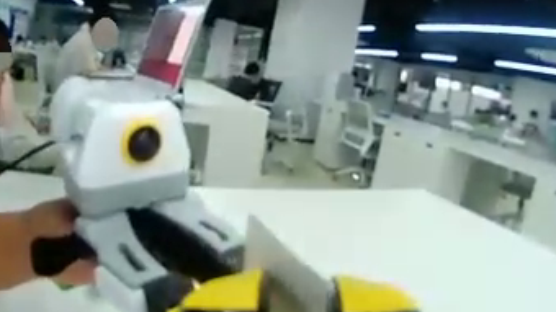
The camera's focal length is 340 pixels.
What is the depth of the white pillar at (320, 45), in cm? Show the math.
Physical size ≈ 133.9 cm
Opposite edges: (270, 36), (354, 51)
Size in pixels = √((354 - 270)² + (51 - 36)²) = 85 px
Distance from the camera = focal length · physical size / size in pixels = 340 · 133.9 / 85 = 535.6 cm
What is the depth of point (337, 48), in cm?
524.0
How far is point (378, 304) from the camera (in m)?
0.085
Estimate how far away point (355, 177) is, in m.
3.785
